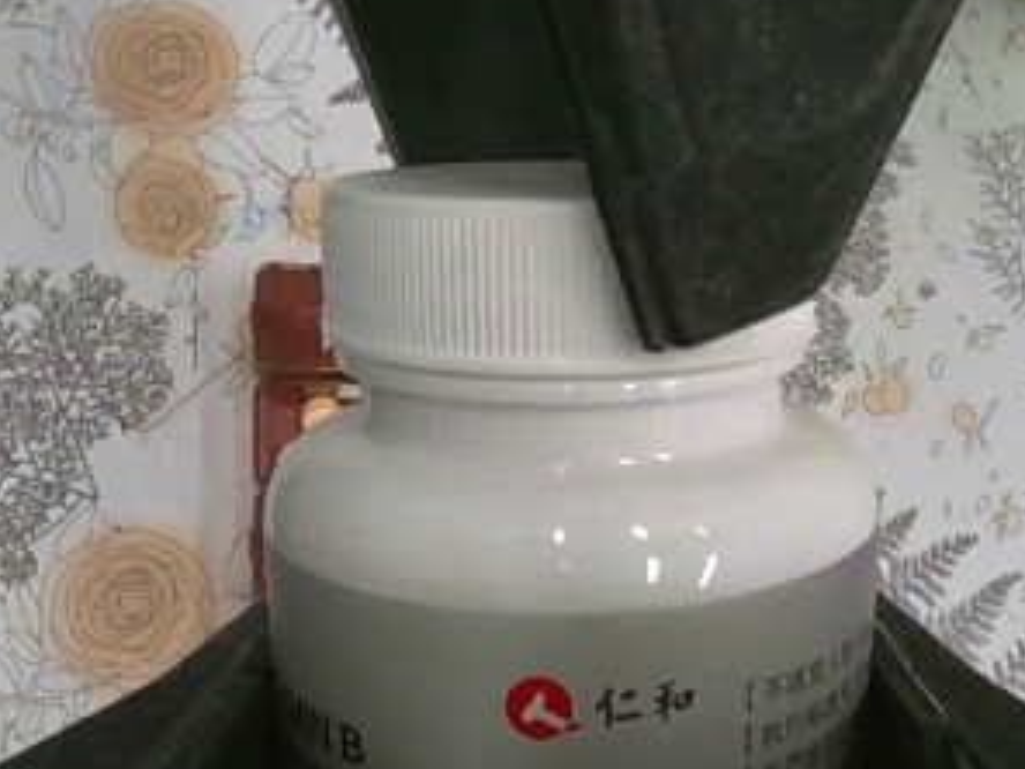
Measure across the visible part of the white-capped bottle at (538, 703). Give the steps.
Real size ≈ 4.4 cm
Opposite edges: (285, 703), (857, 703)
Apparent size = 857 - 285 = 572 px
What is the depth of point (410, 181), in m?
0.103
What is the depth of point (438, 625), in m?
0.094
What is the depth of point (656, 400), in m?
0.096
